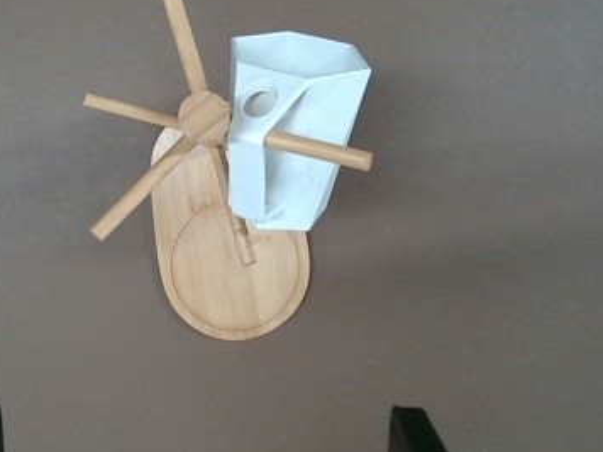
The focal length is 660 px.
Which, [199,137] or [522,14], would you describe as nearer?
[199,137]

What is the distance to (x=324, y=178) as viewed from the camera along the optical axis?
40.3 cm

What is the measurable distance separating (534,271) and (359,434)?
226mm

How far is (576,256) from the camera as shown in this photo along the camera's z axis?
0.647 metres

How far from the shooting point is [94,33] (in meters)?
0.579

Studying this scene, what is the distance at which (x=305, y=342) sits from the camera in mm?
628

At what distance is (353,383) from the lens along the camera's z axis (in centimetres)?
63.7

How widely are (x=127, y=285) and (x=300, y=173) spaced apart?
283 millimetres

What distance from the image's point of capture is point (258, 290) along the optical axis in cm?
60.8

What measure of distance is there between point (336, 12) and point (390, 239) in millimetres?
216

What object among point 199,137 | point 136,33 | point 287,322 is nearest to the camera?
point 199,137

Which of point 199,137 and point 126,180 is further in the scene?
point 126,180

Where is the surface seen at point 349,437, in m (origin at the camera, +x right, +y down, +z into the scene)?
(0.044, 0.202, 0.642)

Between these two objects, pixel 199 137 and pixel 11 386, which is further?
pixel 11 386

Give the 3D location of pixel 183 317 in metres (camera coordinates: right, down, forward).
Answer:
(-0.109, 0.084, 0.602)

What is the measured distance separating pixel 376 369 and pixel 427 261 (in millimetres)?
113

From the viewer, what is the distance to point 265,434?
2.078ft

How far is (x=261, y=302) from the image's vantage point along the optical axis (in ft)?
1.999

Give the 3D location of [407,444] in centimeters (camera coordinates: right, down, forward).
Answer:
(2.1, 4.5, 13.9)

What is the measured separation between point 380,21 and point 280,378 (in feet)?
1.136

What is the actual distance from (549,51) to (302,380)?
1.259 ft

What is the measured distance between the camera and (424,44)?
0.612m

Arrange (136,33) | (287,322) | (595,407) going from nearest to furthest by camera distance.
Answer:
1. (136,33)
2. (287,322)
3. (595,407)
